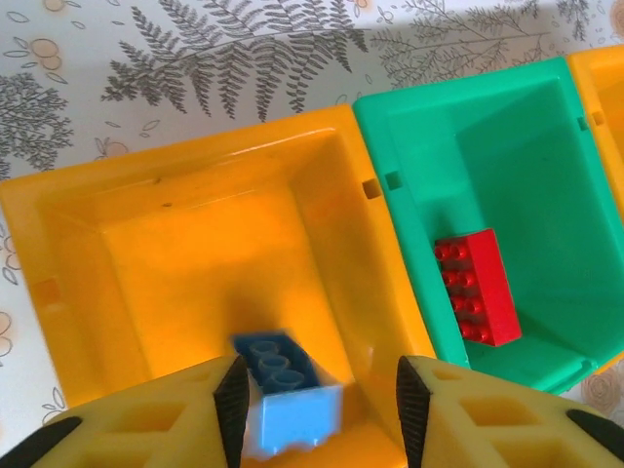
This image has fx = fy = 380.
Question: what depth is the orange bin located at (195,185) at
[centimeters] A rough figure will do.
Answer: 16 cm or so.

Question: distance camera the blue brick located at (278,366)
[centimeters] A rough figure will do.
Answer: Estimated at 15 cm.

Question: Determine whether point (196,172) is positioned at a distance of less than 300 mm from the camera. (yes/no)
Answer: yes

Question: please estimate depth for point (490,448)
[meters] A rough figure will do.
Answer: It's about 0.05 m away.

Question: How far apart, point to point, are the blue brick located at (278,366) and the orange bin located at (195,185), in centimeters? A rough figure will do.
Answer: Looks like 8 cm.

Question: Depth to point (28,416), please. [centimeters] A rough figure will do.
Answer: Roughly 17 cm.

